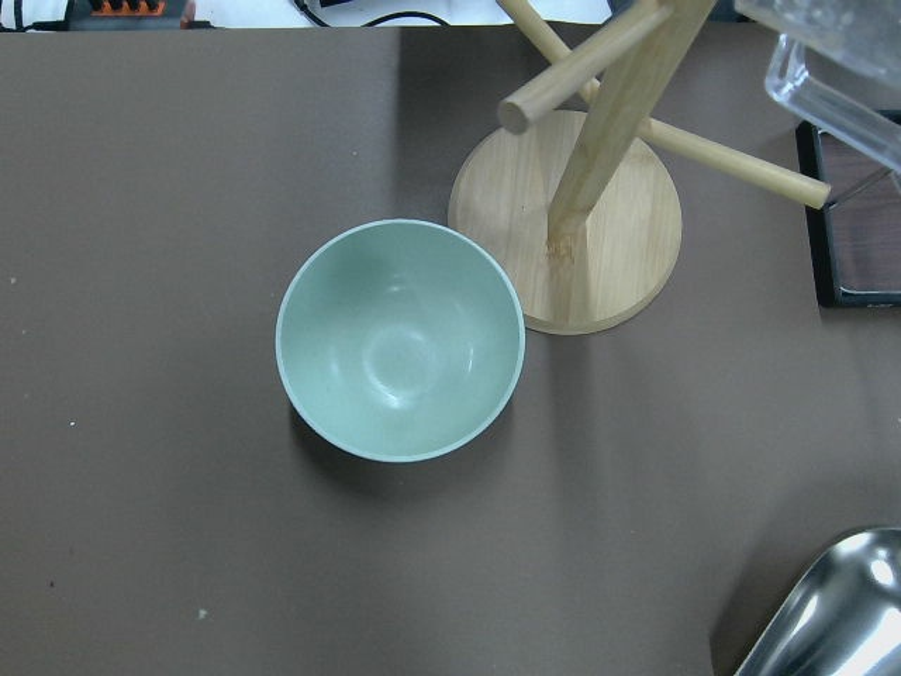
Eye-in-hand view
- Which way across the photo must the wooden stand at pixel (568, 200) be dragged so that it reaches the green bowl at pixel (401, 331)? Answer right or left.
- Left.
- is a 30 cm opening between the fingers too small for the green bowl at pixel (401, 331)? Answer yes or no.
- No.
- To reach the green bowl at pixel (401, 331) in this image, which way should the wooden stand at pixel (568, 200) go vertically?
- Down.
